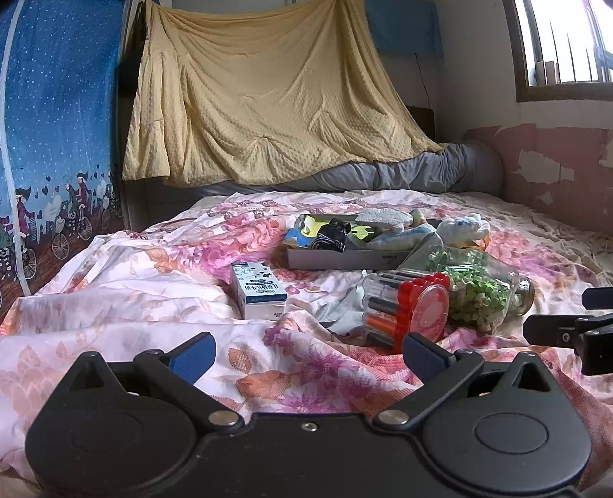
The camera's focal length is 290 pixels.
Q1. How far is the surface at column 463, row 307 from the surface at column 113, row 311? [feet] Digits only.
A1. 1.3

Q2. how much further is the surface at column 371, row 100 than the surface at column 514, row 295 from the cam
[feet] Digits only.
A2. 3.7

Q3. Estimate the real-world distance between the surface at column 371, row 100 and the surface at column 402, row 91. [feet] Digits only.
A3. 1.9

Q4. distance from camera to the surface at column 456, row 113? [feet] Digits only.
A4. 5.3

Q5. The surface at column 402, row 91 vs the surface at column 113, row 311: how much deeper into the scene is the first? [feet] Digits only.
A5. 5.1

